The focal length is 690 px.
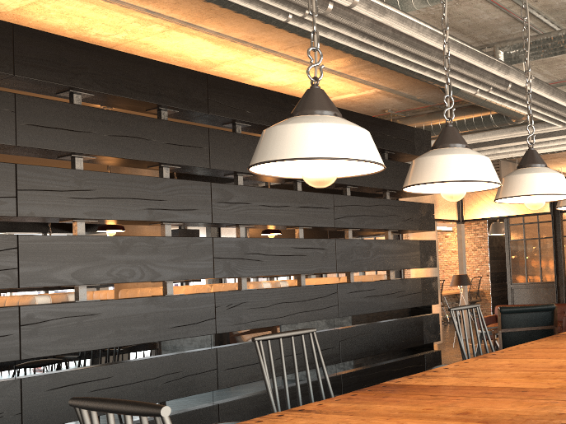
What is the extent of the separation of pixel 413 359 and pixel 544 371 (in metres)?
3.99

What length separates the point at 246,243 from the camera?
548 cm

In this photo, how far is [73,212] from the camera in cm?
466

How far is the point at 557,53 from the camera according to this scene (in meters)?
4.96

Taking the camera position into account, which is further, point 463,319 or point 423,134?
point 423,134

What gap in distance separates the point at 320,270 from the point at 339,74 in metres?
1.82

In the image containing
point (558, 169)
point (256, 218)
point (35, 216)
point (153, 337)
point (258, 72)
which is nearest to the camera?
point (35, 216)

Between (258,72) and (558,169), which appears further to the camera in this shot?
(558,169)

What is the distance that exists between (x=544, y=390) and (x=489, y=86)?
3.58 meters

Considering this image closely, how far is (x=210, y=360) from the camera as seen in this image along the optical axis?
17.0ft

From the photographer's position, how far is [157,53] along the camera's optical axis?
6.18 meters

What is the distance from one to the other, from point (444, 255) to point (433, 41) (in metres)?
14.2

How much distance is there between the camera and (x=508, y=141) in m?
7.61

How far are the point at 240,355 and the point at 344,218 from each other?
60.8 inches

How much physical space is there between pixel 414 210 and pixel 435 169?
470cm

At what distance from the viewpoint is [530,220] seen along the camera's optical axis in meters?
12.3

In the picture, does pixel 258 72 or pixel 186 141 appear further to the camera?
pixel 258 72

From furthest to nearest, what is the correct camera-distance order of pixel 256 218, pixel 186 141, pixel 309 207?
pixel 309 207 > pixel 256 218 > pixel 186 141

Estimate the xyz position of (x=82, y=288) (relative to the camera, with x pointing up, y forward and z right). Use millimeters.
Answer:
(-466, 4788, -1115)

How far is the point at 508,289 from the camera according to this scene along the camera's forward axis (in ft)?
41.1

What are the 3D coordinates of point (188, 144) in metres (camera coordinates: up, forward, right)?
(0.45, 5.23, -0.59)

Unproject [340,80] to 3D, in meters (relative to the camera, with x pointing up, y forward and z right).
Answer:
(1.24, 6.73, 0.52)

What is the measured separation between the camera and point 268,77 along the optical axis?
674cm
